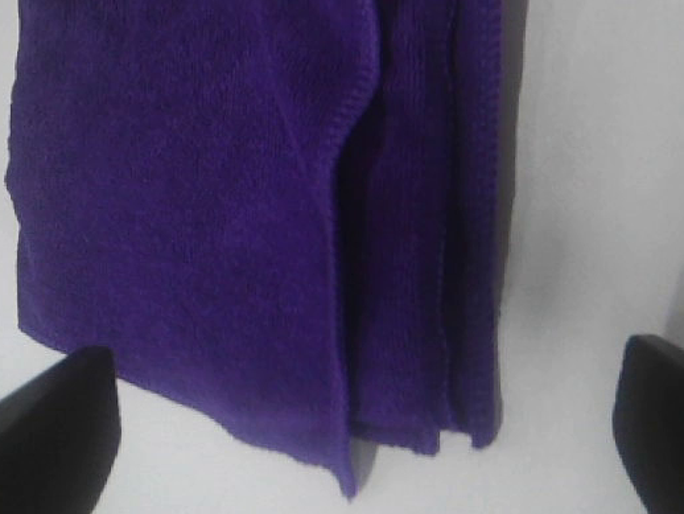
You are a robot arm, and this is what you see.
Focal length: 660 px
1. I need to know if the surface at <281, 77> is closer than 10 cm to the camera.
Nope.
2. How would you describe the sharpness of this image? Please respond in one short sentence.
The image is somewhat soft and lacks crisp detail.
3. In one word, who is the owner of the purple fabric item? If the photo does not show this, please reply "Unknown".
Unknown
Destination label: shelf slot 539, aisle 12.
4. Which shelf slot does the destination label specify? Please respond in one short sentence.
The destination label specifies shelf slot 539.
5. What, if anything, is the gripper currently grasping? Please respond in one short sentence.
The gripper is not grasping anything.
